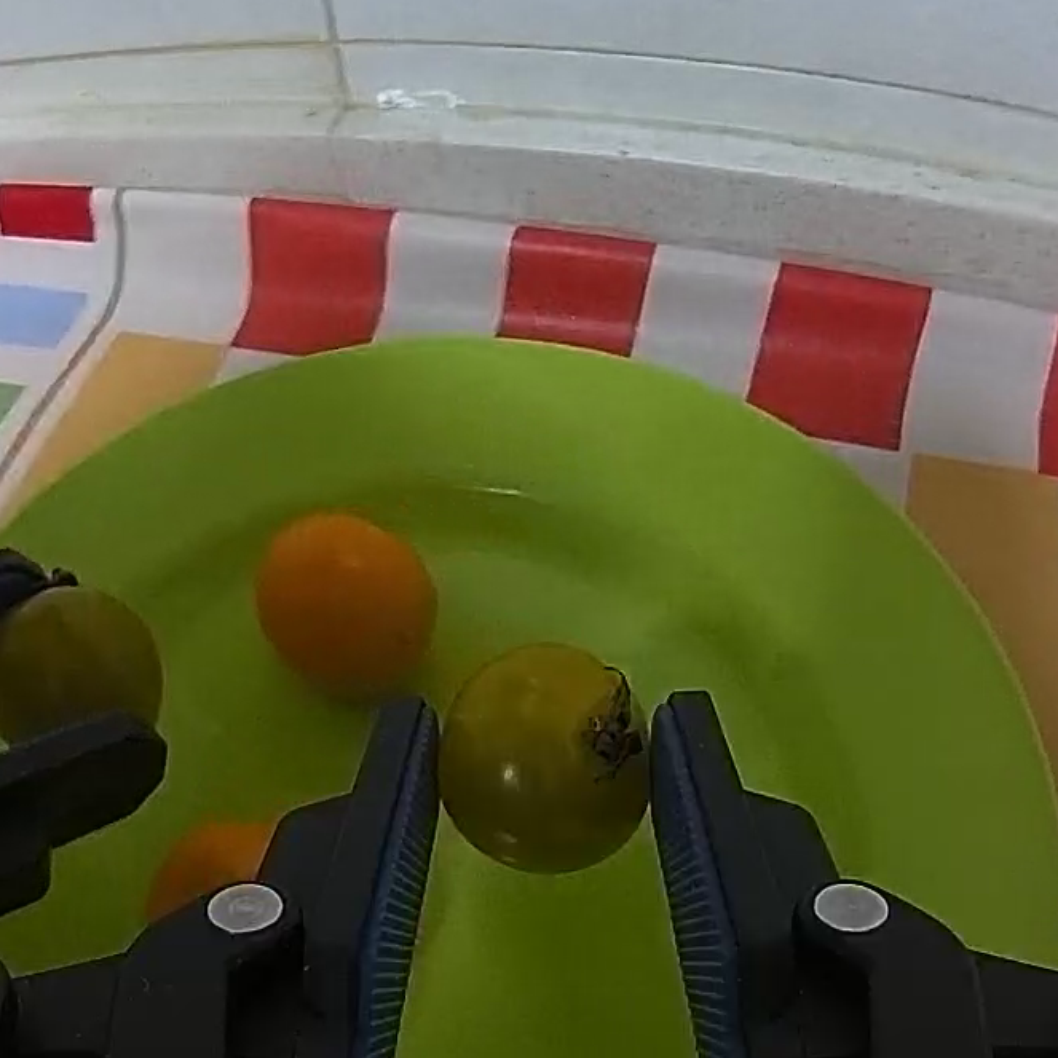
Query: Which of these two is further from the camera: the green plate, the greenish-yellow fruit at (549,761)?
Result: The green plate.
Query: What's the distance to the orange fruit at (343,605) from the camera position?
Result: 16.4 cm.
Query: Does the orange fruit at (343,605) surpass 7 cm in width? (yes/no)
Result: No.
